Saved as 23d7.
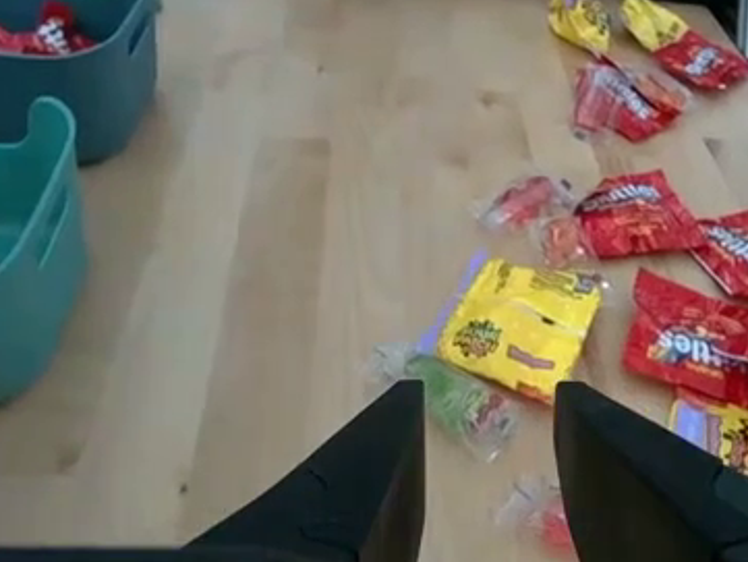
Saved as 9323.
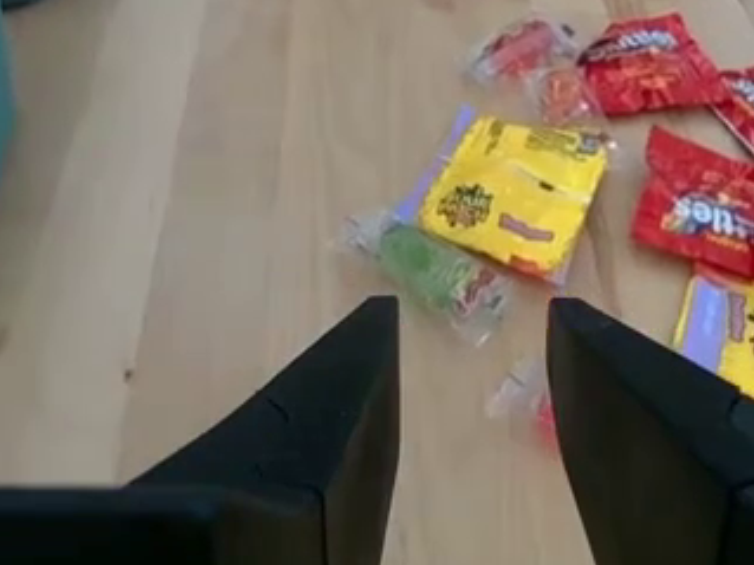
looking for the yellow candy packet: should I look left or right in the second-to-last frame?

right

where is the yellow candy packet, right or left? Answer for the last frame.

right

